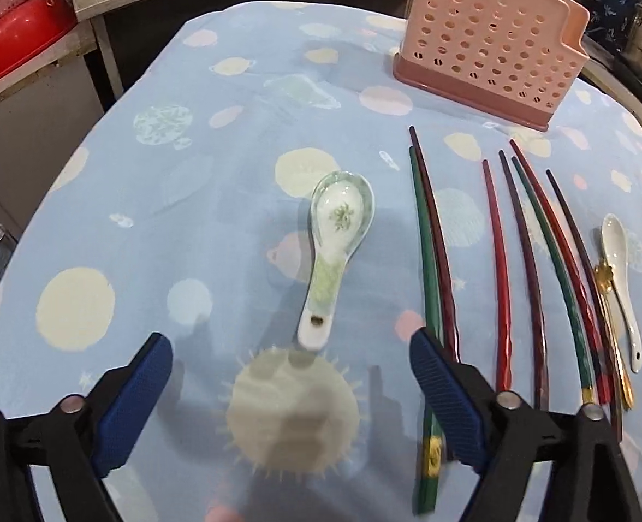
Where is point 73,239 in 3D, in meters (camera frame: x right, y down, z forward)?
(-0.157, -0.011, 0.173)

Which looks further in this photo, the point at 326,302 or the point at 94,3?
the point at 94,3

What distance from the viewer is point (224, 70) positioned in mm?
274

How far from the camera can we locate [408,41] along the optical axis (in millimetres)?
258

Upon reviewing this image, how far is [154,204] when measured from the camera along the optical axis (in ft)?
0.637

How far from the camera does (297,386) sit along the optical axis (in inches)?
5.95

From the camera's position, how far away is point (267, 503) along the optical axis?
4.76 inches

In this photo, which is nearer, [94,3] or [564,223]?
[564,223]

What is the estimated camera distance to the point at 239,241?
187 mm

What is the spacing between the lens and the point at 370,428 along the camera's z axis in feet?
0.474

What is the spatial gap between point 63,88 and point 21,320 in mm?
465

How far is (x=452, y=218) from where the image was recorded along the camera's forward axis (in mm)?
213

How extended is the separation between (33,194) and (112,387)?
0.662m

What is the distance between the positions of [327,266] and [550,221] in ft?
0.631

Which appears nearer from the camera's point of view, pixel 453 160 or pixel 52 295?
pixel 52 295

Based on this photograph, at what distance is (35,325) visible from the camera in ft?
0.460

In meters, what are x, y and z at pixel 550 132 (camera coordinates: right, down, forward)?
(0.257, -0.134, 0.288)

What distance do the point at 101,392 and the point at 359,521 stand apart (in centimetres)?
12.5

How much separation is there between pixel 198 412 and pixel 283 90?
251 mm

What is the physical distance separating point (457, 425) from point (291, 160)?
0.192 metres

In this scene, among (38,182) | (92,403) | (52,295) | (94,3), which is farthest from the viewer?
(38,182)

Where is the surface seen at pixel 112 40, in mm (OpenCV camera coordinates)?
(-328, -352, 373)

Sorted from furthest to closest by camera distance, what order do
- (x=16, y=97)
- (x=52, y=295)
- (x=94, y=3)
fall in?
(x=16, y=97), (x=94, y=3), (x=52, y=295)
